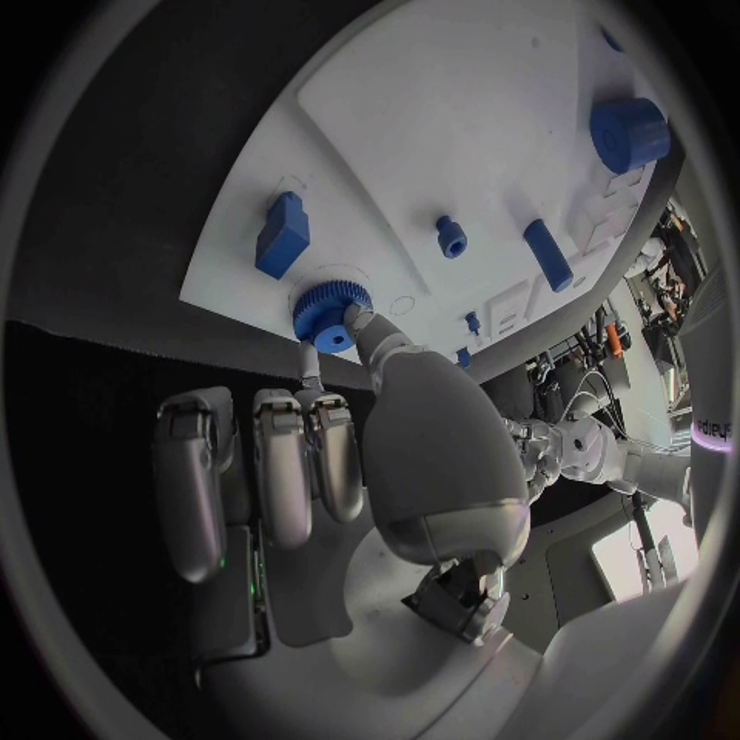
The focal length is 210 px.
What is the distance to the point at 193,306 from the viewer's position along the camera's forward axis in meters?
0.10

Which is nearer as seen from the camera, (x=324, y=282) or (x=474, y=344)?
(x=324, y=282)

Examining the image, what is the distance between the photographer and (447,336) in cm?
24.6

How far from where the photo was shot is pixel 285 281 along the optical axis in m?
0.12

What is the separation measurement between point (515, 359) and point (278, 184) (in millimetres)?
656

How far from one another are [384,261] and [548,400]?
8.899 ft

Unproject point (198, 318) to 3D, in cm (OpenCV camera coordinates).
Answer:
(-11.3, -2.8, 11.4)

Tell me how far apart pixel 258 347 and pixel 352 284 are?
0.311 feet

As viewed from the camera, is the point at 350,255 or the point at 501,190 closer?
the point at 501,190

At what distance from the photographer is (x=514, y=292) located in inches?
7.06

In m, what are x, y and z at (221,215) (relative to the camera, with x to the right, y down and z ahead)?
(-0.059, -0.052, 0.066)

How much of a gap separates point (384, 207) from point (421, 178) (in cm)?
1.8

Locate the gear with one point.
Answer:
(329, 313)

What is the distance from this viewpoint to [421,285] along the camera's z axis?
0.15 metres

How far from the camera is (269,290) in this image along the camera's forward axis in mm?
117

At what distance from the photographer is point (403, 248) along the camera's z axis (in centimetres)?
11.6

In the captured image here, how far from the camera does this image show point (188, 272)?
8.3 centimetres
